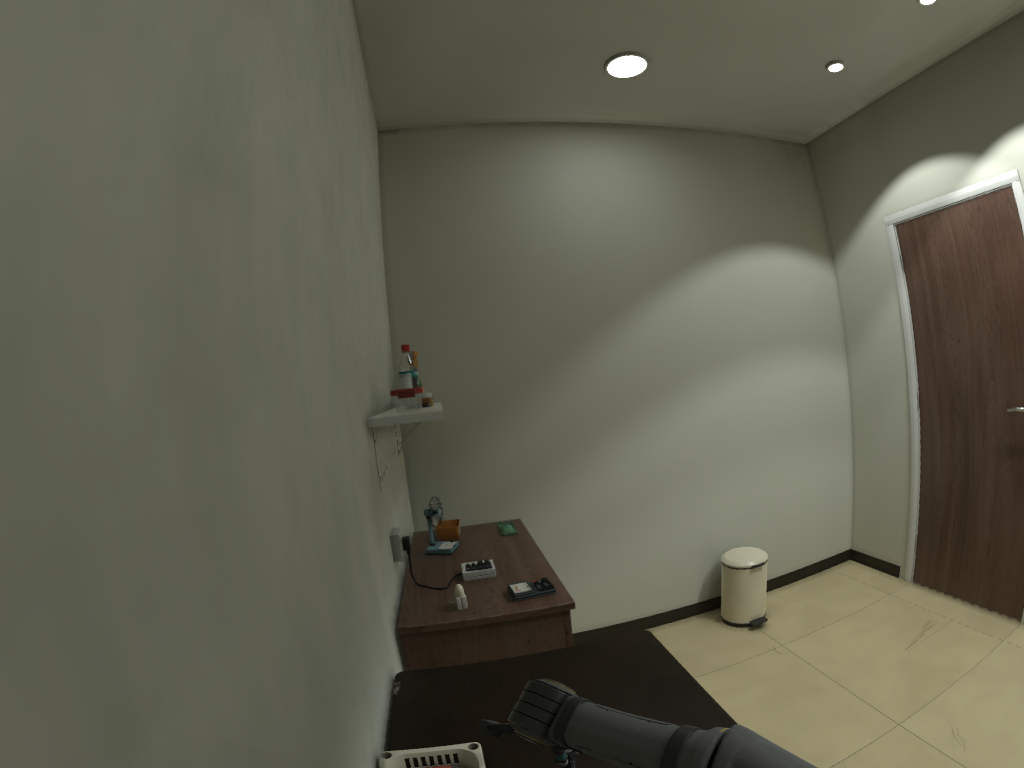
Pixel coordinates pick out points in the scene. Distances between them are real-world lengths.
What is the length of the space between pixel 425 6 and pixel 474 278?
48.36 inches

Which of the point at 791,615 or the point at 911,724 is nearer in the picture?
the point at 911,724

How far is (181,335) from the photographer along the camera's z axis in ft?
1.07

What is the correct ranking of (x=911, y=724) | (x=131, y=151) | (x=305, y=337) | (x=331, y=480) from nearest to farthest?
(x=131, y=151), (x=305, y=337), (x=331, y=480), (x=911, y=724)

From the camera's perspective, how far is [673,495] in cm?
241.5

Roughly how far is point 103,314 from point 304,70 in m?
0.73

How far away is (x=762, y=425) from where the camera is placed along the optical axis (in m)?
2.50

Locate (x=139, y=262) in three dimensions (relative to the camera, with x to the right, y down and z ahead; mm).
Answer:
(-250, -82, 266)

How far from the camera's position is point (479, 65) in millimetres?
1787

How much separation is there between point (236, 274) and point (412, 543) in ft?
5.25

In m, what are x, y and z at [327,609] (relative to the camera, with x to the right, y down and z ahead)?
(-0.258, 0.315, 0.621)

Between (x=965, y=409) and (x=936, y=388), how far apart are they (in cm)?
21.4

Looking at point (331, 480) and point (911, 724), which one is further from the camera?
point (911, 724)

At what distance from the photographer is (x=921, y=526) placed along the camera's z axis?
2027 mm

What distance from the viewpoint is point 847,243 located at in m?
2.44

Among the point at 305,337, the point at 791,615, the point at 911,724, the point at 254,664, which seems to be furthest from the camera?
the point at 791,615

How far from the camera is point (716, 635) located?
85.40 inches

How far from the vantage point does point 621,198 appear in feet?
7.86

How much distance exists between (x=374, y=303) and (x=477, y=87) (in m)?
1.11

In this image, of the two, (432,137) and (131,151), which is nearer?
(131,151)

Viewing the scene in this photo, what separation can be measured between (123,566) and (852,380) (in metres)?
3.29

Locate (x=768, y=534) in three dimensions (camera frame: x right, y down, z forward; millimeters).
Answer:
(1453, 853, 2504)

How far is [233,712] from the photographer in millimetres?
289
